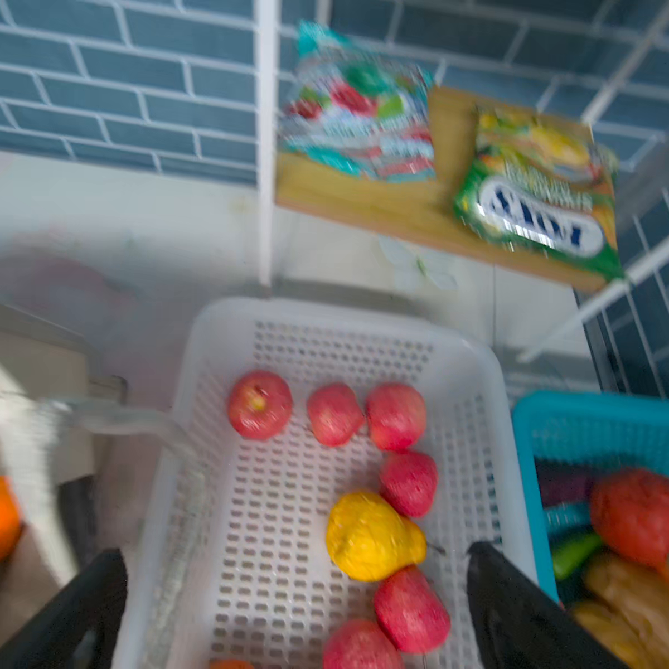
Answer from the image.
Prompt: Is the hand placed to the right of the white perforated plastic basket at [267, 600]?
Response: yes

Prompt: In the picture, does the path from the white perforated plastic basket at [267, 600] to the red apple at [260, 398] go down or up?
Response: up

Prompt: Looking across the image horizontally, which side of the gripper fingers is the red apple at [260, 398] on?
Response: left

